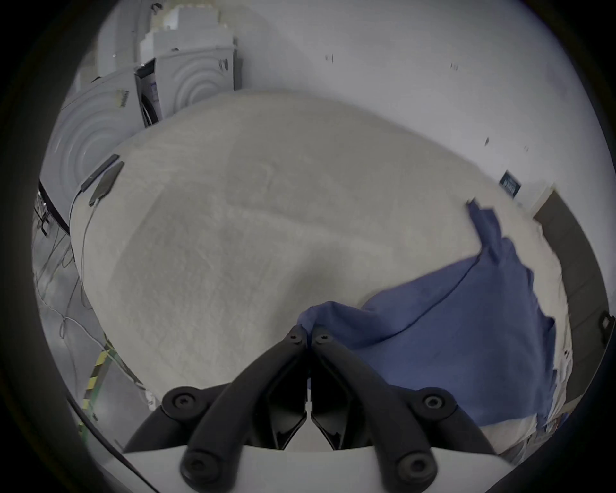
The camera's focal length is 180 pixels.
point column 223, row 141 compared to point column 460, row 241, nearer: Point column 460, row 241
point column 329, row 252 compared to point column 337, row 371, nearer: Point column 337, row 371
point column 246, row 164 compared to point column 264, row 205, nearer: Point column 264, row 205
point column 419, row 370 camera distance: 5.2 in
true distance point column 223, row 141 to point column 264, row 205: 9.6 in
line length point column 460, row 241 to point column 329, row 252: 10.2 in
